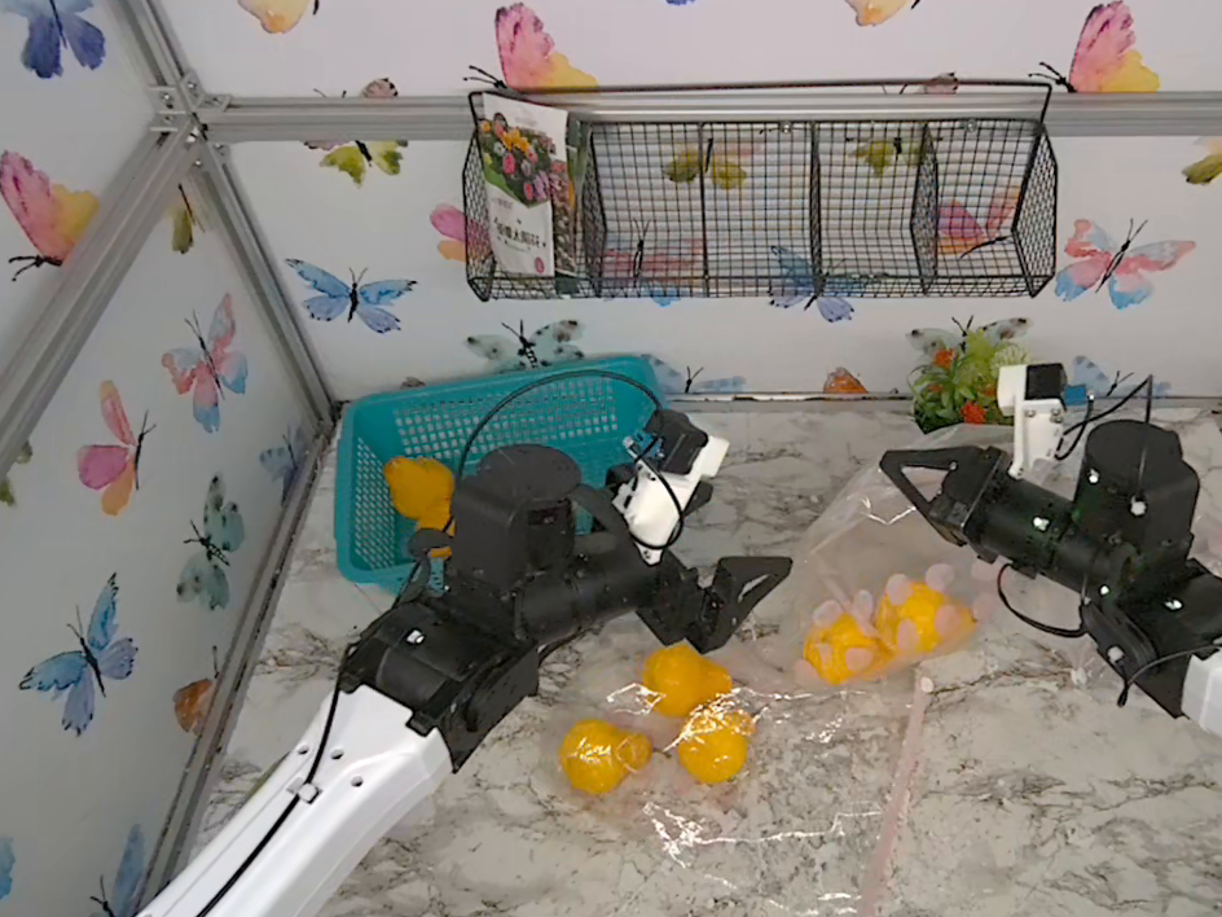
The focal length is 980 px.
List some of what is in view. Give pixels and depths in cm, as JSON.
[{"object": "seed packet in basket", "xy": [522, 169], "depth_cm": 90.8}]
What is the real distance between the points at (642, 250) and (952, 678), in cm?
58.5
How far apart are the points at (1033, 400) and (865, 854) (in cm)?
43.9
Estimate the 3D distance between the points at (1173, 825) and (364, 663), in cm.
73.7
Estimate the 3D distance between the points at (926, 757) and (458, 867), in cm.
44.4
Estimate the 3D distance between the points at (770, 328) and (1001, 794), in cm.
59.6
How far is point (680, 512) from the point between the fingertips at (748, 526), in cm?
5.3
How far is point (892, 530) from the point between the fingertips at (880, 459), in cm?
6.0
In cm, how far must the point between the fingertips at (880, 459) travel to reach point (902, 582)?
11.9
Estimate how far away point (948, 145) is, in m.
0.956
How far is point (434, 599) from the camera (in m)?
0.565
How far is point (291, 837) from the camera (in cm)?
45.0
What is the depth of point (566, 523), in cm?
55.1
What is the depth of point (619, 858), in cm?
87.7
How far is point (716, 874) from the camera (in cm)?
86.8
